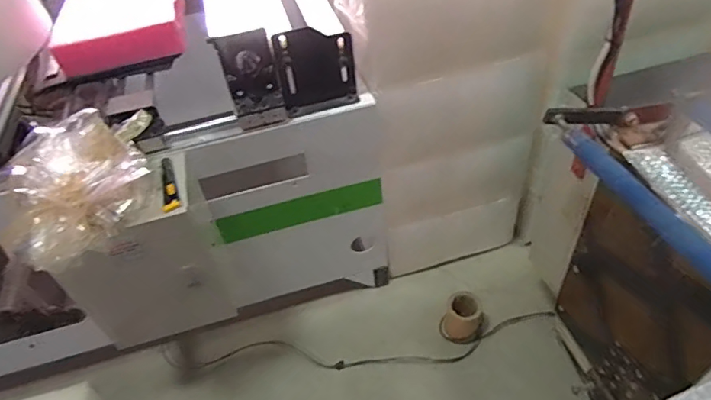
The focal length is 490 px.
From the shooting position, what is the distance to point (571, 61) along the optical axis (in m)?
1.184

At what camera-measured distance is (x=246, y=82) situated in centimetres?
110.2

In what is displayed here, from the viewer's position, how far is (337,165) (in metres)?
1.285

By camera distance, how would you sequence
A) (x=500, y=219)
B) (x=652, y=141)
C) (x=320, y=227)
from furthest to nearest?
(x=500, y=219) → (x=320, y=227) → (x=652, y=141)

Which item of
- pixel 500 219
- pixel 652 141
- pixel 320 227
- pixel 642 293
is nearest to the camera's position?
pixel 652 141

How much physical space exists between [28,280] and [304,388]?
2.705 ft

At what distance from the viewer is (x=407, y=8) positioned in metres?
1.083

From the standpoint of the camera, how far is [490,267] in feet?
5.555

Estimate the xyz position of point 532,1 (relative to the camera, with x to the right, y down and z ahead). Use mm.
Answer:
(391, -438, 1084)

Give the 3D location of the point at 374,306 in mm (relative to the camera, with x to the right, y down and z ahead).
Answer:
(67, 366, 1691)

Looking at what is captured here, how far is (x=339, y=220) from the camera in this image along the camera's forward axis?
4.627 feet

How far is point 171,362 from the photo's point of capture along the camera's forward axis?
1.598 metres

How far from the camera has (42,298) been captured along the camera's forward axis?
141.9cm

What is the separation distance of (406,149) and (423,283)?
60.0 centimetres

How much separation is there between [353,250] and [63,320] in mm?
865

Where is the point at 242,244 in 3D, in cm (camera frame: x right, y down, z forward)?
(-30.2, 12.0, 132.0)

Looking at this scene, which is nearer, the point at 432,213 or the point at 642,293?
the point at 642,293

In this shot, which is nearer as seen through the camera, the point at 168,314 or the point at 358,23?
the point at 358,23

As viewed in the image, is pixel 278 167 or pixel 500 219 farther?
pixel 500 219

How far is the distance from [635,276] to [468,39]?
2.075 ft

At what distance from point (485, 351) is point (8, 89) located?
58.67 inches

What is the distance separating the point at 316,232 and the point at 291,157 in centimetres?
26.8

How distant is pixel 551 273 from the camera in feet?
5.373
